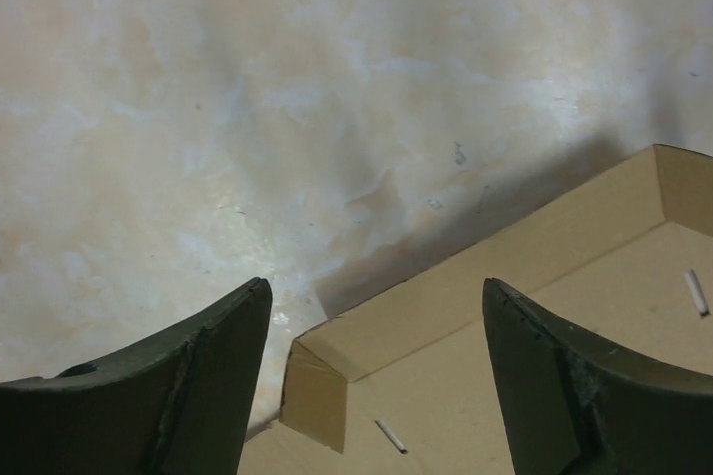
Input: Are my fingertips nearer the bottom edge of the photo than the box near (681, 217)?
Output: Yes
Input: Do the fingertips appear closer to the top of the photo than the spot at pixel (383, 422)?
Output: Yes
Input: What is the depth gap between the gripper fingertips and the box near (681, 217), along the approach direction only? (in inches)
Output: 1.8in
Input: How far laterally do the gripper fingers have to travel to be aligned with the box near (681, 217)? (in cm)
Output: Right: 13.4cm
